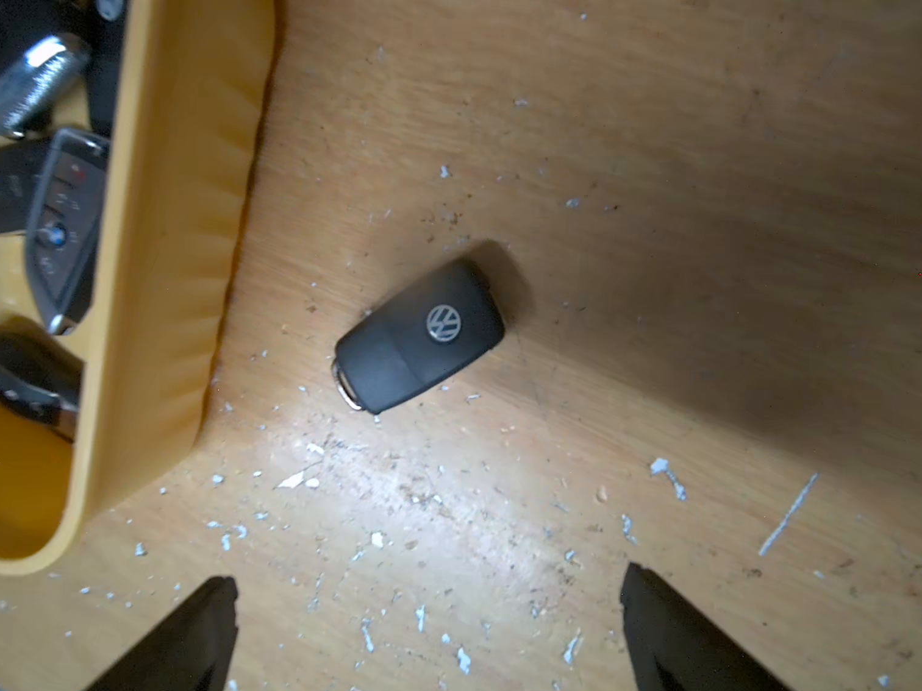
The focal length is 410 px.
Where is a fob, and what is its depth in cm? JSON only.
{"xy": [427, 333], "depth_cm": 14.3}
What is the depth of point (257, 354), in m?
0.182
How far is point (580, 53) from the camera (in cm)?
13.4
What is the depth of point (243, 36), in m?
0.134
